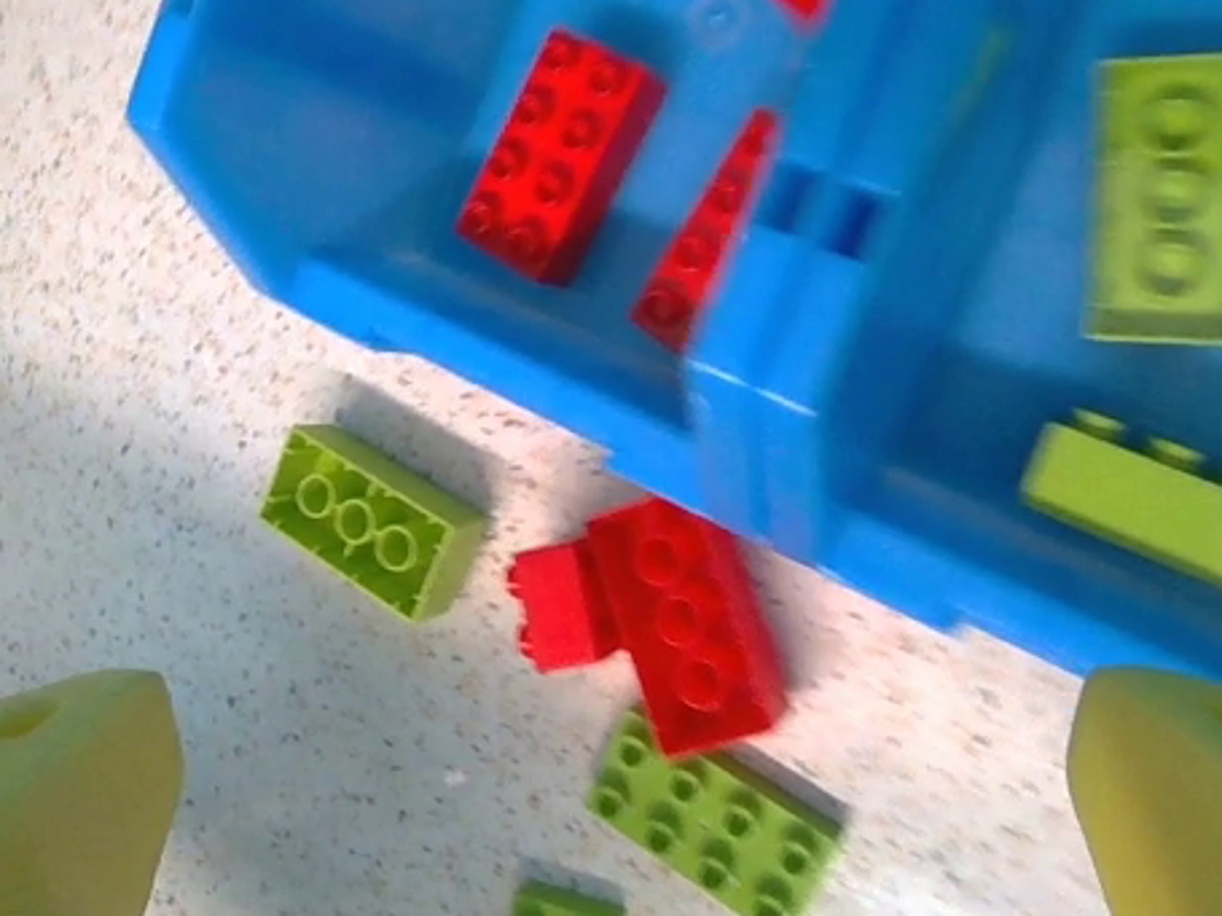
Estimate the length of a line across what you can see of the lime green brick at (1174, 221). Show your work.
Physical span ≈ 6.5 cm
Edges: (1170, 343), (1180, 58)
Apparent span = sqrt((1180 - 1170)^2 + (343 - 58)^2) = 285 px
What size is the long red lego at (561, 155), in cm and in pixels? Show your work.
Physical span ≈ 6.3 cm
Edges: (508, 262), (614, 51)
Apparent span = sqrt((614 - 508)^2 + (262 - 51)^2) = 236 px
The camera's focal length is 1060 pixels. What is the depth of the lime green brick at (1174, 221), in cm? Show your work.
Distance from the camera = focal length * physical span / apparent span = 1060 * 6.5 / 285 = 24.2 cm
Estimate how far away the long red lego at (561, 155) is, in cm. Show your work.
Distance from the camera = focal length * physical span / apparent span = 1060 * 6.3 / 236 = 28.3 cm
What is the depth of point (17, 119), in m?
0.406
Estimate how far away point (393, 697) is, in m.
0.324
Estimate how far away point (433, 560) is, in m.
0.302
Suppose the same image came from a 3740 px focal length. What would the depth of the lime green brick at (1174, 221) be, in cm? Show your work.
Distance from the camera = focal length * physical span / apparent span = 3740 * 6.5 / 285 = 85.3 cm
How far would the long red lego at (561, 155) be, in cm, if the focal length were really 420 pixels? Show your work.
Distance from the camera = focal length * physical span / apparent span = 420 * 6.3 / 236 = 11.2 cm
